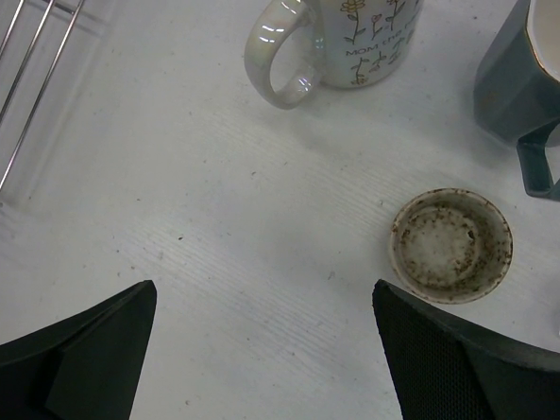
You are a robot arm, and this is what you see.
(1) lateral offset of the grey mug at 517,85 from the gripper fingers?
A. 4.9 inches left
B. 4.9 inches right
Solution: B
(2) Hey, is the small speckled cup at 450,244 within 14 inches of your fingertips right now?
A. No
B. Yes
Solution: B
(3) Distance of the grey mug at 517,85 from the lens?
A. 7.1 inches
B. 12.3 inches
Solution: A
